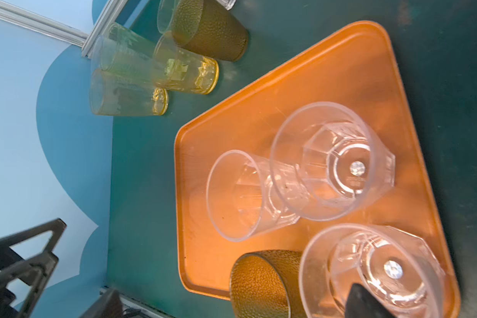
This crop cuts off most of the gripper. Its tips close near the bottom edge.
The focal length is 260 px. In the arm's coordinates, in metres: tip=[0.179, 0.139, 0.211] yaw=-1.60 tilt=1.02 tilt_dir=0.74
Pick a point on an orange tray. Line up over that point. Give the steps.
Orange tray: pixel (346, 71)
Going straight down, the gripper lands at: (395, 244)
Offset right in the picture ≈ -0.028 m
Offset up in the picture ≈ 0.163 m
Picture right, in the arm's axes = (cos(yaw), sin(yaw)) = (cos(-1.60), sin(-1.60)) = (-0.029, -1.000)
Picture up, in the arm's axes = (-sin(yaw), cos(yaw)) = (1.000, -0.029)
Move = offset right * picture right + offset up * picture up = -0.028 * (-0.029, -1.000) + 0.163 * (1.000, -0.029) = (0.164, 0.023) m
New position = tip + move = (0.179, 0.139) + (0.164, 0.023) = (0.343, 0.162) m
Length of the move = sqrt(0.164^2 + 0.023^2) = 0.166 m
Lined up before moving (within 0.02 m)? 0.166 >= 0.02, so no
